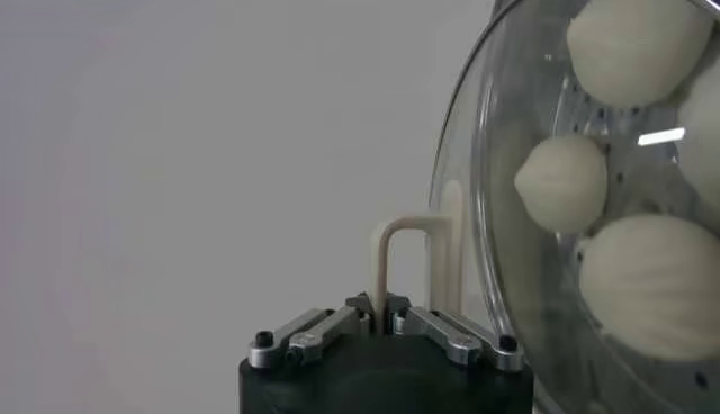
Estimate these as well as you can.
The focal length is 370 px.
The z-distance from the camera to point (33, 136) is 52.5 cm.
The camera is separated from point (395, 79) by 52.7 cm.
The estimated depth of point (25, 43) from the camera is 51.9 cm.
